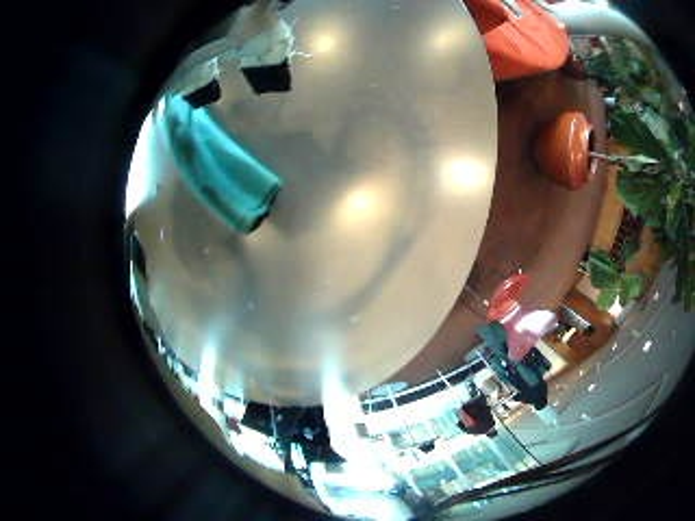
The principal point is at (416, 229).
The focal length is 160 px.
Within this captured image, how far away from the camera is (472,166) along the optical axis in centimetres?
11.7

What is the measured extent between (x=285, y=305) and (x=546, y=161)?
5.165ft

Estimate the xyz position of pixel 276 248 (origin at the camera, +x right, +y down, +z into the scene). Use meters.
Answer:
(-0.089, 0.012, 0.083)

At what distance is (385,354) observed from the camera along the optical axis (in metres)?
0.16

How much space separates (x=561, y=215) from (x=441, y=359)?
2.73 m

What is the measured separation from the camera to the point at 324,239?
9.5cm

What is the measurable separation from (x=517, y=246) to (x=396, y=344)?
180.3 cm

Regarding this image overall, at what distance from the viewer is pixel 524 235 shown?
155.9 cm

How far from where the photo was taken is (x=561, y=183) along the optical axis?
1032 millimetres

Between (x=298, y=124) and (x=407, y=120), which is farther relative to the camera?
(x=407, y=120)

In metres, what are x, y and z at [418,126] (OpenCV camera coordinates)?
(0.001, -0.064, 0.092)

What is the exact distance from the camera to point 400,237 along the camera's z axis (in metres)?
0.12

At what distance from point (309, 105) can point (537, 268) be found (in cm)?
274.4

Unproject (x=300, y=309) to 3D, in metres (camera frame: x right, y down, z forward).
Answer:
(-0.091, 0.063, 0.103)

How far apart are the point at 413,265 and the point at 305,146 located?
4.35 inches

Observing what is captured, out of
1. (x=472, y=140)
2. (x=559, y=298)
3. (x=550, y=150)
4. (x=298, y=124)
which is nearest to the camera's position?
(x=298, y=124)

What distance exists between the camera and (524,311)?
3.740 feet

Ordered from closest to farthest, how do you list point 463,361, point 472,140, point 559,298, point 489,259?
point 472,140
point 489,259
point 463,361
point 559,298

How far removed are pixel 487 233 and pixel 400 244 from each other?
1.33 meters

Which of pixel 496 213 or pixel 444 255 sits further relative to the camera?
pixel 496 213

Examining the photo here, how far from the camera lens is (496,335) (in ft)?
5.84

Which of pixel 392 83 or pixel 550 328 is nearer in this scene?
pixel 392 83

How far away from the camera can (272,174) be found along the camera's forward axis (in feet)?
0.21
